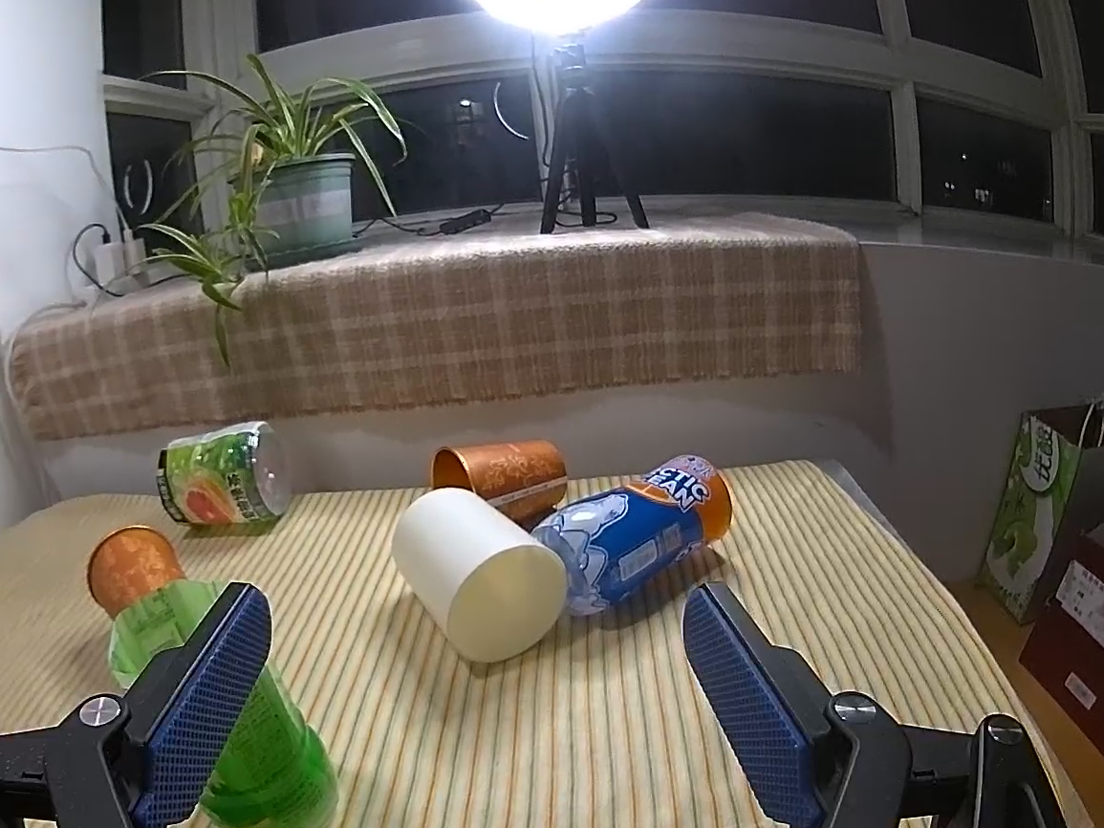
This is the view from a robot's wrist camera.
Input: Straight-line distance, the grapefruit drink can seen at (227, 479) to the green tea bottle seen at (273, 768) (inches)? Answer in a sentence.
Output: distance from the grapefruit drink can seen at (227, 479) to the green tea bottle seen at (273, 768) is roughly 11.2 in
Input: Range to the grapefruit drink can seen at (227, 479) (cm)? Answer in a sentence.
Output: In this image, the depth of the grapefruit drink can seen at (227, 479) is roughly 42.9 cm.
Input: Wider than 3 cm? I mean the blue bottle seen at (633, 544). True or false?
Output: true
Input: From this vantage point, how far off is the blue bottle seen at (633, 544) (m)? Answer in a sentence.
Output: The distance from the camera to the blue bottle seen at (633, 544) is 0.316 m.
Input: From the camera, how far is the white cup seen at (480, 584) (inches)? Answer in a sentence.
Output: The white cup seen at (480, 584) sits 11.2 in from the camera.
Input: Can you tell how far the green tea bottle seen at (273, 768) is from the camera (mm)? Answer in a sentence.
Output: The green tea bottle seen at (273, 768) has a depth from the camera of 187 mm.
